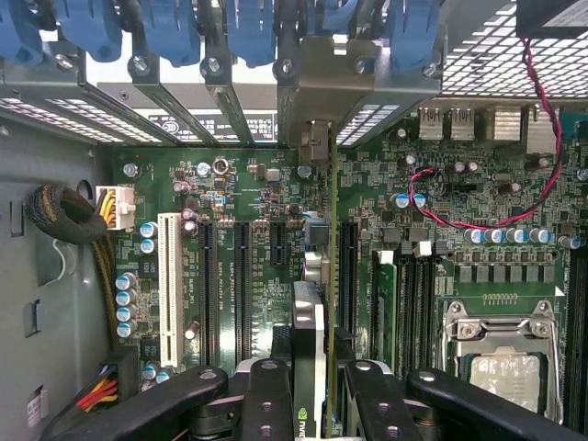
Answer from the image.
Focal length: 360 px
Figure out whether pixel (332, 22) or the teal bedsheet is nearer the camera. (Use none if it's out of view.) none
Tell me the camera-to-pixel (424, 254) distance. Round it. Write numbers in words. twenty centimetres
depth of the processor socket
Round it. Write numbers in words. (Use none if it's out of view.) twenty-two centimetres
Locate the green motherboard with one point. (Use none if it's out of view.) (266, 276)
